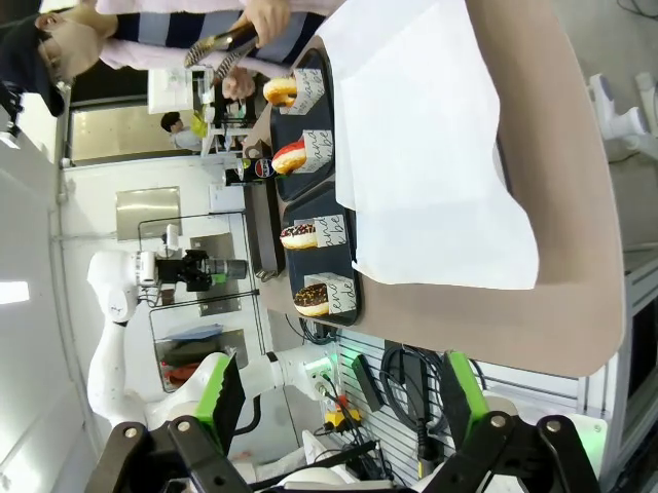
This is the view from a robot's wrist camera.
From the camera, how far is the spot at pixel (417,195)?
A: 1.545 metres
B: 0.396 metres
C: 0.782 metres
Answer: B
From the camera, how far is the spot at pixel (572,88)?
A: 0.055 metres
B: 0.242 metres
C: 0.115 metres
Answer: B
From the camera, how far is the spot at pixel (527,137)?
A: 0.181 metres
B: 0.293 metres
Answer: B
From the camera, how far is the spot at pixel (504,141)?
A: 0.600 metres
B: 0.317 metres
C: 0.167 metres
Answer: B
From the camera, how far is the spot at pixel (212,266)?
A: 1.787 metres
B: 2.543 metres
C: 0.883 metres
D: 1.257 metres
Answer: C
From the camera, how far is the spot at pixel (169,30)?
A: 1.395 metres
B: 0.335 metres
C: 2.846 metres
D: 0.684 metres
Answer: D
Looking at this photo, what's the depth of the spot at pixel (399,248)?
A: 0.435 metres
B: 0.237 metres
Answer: A
